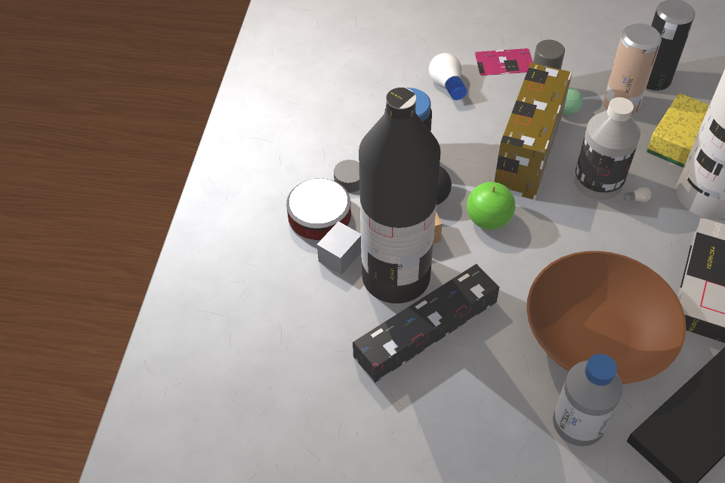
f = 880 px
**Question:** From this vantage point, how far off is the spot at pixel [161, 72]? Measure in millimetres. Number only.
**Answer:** 2732

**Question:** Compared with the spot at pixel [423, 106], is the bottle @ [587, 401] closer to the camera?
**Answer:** Yes.

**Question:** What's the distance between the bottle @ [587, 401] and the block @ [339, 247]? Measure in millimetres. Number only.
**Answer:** 365

